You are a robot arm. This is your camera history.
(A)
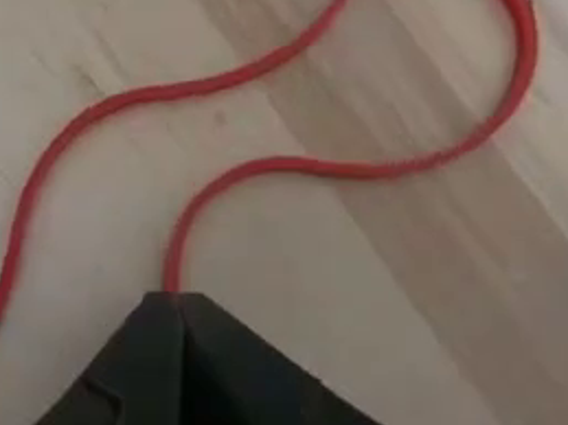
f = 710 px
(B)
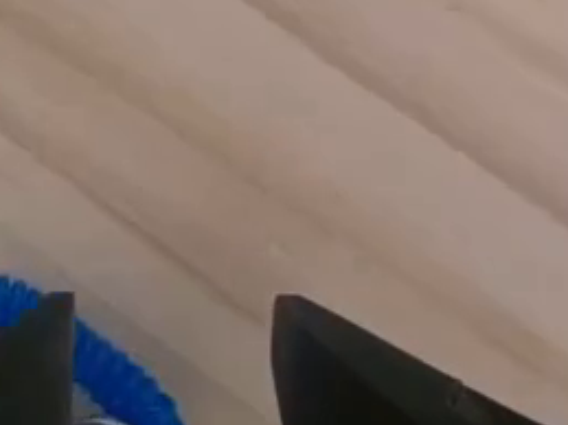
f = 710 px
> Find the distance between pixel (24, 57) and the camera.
Somewhere near 14.6 cm.
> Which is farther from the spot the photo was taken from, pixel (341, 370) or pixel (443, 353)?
Farther: pixel (443, 353)
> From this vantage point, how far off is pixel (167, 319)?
Somewhere near 14.5 cm.
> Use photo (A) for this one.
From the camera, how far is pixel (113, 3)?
11.5 cm, roughly.
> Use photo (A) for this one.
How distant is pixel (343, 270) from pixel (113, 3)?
It comes to 5.8 cm.
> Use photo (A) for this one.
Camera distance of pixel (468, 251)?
12.2 cm.
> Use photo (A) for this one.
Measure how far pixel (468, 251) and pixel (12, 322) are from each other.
Around 7.3 cm.
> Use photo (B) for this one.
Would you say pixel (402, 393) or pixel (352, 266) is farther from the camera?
Pixel (352, 266) is more distant.
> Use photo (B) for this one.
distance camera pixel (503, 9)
I'd say 17.2 cm.
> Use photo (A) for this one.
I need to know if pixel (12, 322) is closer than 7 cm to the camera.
No
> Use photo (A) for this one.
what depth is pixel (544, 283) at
Roughly 12.4 cm from the viewpoint.
